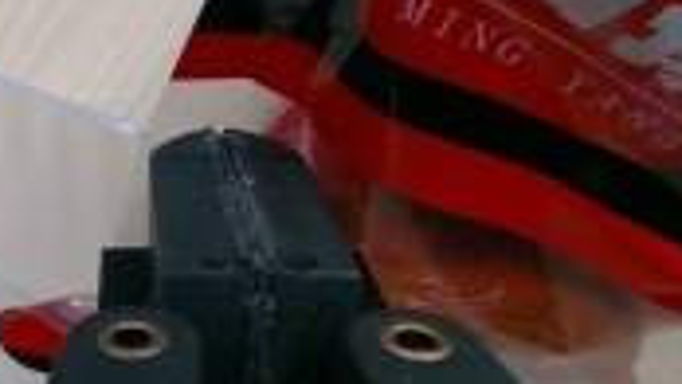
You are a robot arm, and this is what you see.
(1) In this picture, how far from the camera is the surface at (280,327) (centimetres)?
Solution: 7.4 cm.
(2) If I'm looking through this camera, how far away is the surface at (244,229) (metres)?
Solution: 0.080 m.
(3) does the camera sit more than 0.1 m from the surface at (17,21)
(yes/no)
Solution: Yes.
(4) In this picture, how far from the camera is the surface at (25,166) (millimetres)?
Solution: 225 mm.
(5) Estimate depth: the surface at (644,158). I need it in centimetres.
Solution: 9.9 cm.
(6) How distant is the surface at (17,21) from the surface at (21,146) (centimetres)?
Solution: 16.2 cm.
